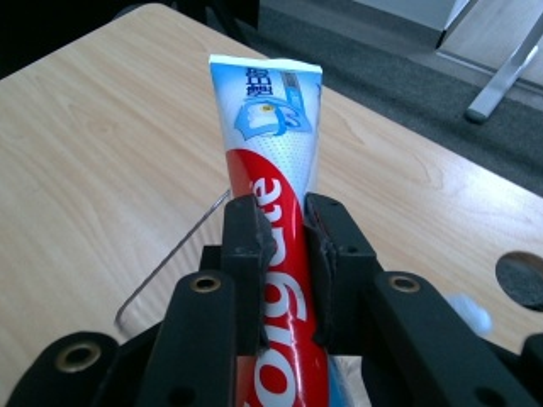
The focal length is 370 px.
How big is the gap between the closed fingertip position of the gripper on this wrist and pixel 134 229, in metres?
0.229

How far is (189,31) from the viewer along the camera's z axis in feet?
1.551

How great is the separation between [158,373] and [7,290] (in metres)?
0.299

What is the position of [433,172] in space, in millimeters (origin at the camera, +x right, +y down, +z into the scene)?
(149, -29, 351)

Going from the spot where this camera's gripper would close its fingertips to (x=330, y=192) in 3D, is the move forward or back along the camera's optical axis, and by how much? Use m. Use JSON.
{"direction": "forward", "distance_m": 0.223}

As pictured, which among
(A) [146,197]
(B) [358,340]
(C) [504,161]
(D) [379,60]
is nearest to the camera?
(B) [358,340]

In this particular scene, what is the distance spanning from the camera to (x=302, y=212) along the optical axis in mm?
102

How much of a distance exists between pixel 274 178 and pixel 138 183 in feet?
0.857

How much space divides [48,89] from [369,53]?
4.454ft

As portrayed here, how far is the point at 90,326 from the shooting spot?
262 mm

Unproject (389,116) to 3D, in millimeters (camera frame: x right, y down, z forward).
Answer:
(408, -305, 1309)

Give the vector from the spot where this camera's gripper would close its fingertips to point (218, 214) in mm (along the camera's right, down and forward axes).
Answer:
(-48, 3, 206)

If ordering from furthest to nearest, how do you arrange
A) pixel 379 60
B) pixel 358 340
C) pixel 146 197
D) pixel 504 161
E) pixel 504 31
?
pixel 504 31 → pixel 379 60 → pixel 504 161 → pixel 146 197 → pixel 358 340

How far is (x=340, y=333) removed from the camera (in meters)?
0.081

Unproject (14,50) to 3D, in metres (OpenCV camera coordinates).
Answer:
(-0.494, -0.296, 0.674)

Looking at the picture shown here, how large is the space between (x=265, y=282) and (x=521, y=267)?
308mm

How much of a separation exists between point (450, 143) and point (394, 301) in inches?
52.22

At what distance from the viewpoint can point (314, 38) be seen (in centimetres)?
155.7

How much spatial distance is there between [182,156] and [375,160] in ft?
0.608

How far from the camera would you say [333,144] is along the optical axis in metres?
0.366

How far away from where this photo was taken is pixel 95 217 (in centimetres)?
31.4

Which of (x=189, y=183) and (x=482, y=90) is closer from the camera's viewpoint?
(x=189, y=183)

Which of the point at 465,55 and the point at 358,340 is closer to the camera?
the point at 358,340

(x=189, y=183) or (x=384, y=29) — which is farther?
(x=384, y=29)

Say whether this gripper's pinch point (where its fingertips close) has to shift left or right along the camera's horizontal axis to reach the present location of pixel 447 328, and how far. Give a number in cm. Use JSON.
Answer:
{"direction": "right", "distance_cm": 2.6}

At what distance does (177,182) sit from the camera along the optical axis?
13.29 inches

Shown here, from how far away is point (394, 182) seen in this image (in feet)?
1.125
